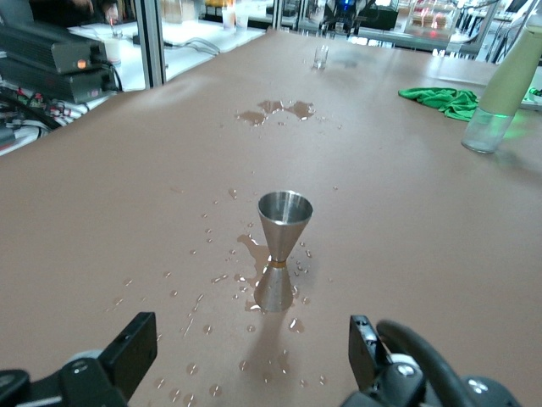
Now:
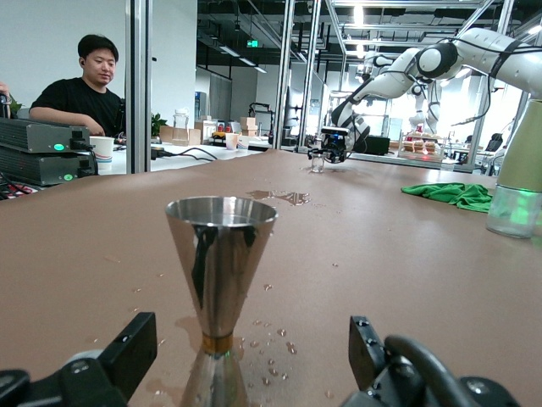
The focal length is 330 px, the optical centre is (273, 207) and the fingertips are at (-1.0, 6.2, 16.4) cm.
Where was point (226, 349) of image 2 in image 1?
[283, 266]
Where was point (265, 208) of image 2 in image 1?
[306, 205]
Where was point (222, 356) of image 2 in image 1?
[281, 269]
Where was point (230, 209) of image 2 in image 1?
[289, 206]
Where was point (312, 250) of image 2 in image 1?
[317, 174]
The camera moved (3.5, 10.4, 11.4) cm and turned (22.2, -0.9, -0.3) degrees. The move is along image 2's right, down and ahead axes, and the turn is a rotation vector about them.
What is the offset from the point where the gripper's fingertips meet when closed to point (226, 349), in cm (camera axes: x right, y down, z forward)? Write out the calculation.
Same point in image 1: (283, 266)
Lens distortion: small
Corrected for the turn = (283, 266) rotated by (-22.2, 0.9, 0.3) degrees = (290, 416)
Parallax in y = 416 − 349 = 67 px
Pixels from centre = 416 − 207 = 209 px
Depth = (focal length × move down − pixels from centre × move ahead) ÷ parallax = (330 × 10.4 − 209 × 11.4) ÷ 67 = (3432 − 2382.6) ÷ 67 = 1049.4 ÷ 67 = 15.7 cm
Right of the camera = (x − centre x) × depth ÷ focal length = (226 − 273) × 15.7 ÷ 330 = -2.2 cm
Down from the camera = (y − centre y) × depth ÷ focal length = (349 − 207) × 15.7 ÷ 330 = 6.8 cm
Offset = (right, down, depth) − fingertips = (-2.2, 6.8, 15.7) − (-1.0, 6.2, 16.4) = (-1.2, 0.6, -0.7) cm
Between the fingers? yes
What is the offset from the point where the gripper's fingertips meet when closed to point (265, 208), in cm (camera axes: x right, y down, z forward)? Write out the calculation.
Same point in image 1: (306, 205)
Lens distortion: small
Corrected for the turn = (306, 205) rotated by (-22.2, 0.9, 0.3) degrees = (314, 340)
Parallax in y = 340 − 208 = 132 px
Pixels from centre = 340 − 207 = 133 px
Depth = (focal length × move down − pixels from centre × move ahead) ÷ parallax = (330 × 10.4 − 133 × 11.4) ÷ 132 = (3432 − 1516.2) ÷ 132 = 1915.8 ÷ 132 = 14.5 cm
Right of the camera = (x − centre x) × depth ÷ focal length = (265 − 273) × 14.5 ÷ 330 = -0.4 cm
Down from the camera = (y − centre y) × depth ÷ focal length = (208 − 207) × 14.5 ÷ 330 = 0.0 cm
Offset = (right, down, depth) − fingertips = (-0.4, 0.0, 14.5) − (-1.0, 6.2, 16.4) = (0.6, -6.2, -1.9) cm
Between the fingers? no
